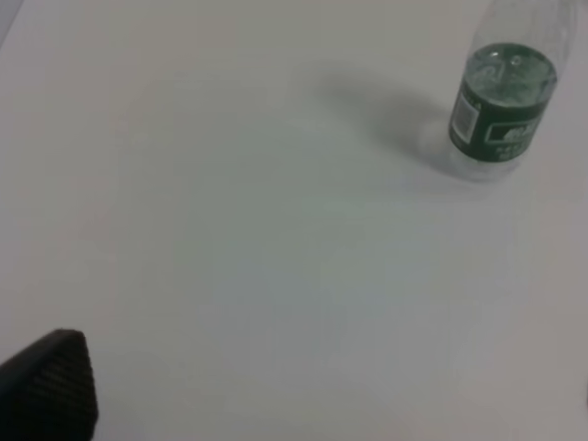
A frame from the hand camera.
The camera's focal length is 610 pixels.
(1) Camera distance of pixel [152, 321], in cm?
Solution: 35.5 cm
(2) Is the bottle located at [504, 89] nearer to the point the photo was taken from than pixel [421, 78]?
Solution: yes
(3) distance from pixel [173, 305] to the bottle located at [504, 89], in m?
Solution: 0.228 m
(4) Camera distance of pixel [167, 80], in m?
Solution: 0.495 m
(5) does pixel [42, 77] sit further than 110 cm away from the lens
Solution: no
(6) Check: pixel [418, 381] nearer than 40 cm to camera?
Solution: yes
